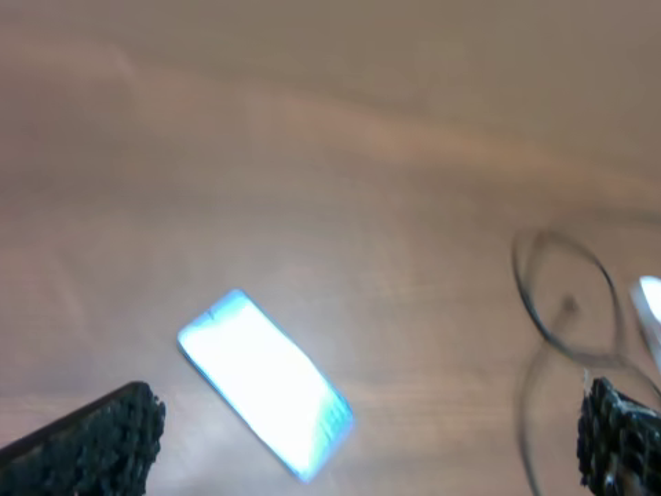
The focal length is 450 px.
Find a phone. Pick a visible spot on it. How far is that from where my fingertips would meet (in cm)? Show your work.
Where the fingertips would meet: pixel (371, 407), depth ≈ 9.5 cm
Phone: pixel (269, 380), depth ≈ 41.2 cm
Ahead = object depth − fingertip depth = 41.2 − 9.5 = 31.7 cm
Right of the fingertips ≈ -9.7 cm
Down from the fingertips ≈ 8.8 cm
Total distance = √(ahead² + right² + down²) = √(31.7² + (-9.7)² + 8.8²) = 34.3 cm
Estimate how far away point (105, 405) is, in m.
0.08
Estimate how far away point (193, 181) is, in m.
0.47
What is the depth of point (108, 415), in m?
0.08
